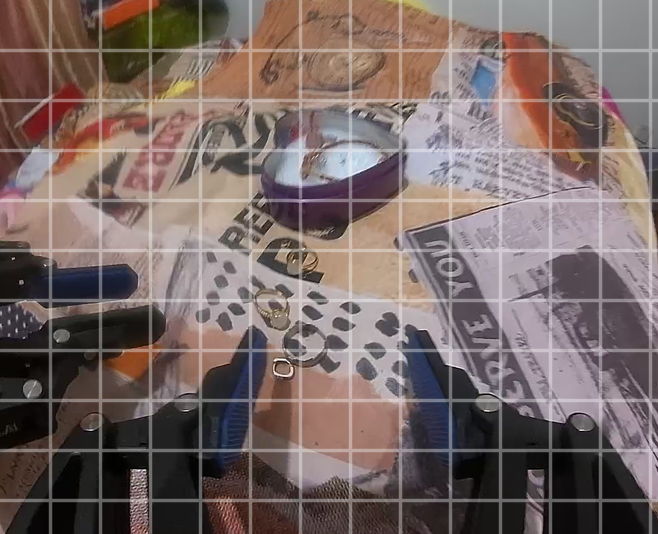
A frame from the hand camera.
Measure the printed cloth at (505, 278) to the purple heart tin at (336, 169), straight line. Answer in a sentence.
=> It's about 12.7 cm.
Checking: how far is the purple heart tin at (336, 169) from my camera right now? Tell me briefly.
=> Approximately 21.4 cm.
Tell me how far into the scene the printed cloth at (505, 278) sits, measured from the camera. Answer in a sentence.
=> Its depth is about 17.9 cm.
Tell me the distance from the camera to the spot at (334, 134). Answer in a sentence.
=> The depth is 23.9 cm.
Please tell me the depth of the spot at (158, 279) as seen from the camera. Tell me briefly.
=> About 17.7 cm.
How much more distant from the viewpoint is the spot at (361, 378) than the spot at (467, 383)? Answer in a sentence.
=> The spot at (361, 378) sits 6.2 cm further back.
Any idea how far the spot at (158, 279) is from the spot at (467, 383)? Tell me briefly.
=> Best guess: 16.8 cm.
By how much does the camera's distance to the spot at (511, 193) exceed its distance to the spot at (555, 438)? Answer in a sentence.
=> It's 15.9 cm farther away.
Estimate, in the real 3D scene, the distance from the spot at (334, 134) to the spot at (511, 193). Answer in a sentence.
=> That's roughly 14.3 cm.
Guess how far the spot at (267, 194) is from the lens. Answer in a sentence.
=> The depth is 20.8 cm.
